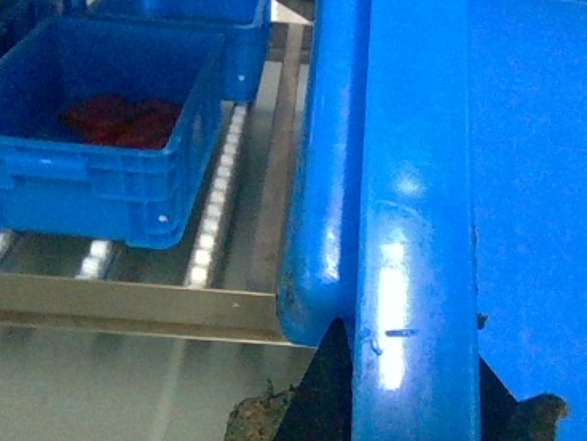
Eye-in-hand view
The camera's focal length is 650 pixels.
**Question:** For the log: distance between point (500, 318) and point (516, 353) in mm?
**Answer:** 14 mm

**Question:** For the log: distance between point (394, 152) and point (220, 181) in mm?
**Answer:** 1030 mm

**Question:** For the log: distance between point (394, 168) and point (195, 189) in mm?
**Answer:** 964 mm

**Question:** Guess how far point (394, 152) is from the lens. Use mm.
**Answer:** 83 mm

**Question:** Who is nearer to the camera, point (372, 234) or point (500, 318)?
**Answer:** point (372, 234)

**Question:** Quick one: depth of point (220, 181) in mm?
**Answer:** 1102 mm

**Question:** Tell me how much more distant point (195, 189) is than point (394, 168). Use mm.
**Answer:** 948 mm

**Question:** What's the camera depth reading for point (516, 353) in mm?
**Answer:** 229 mm

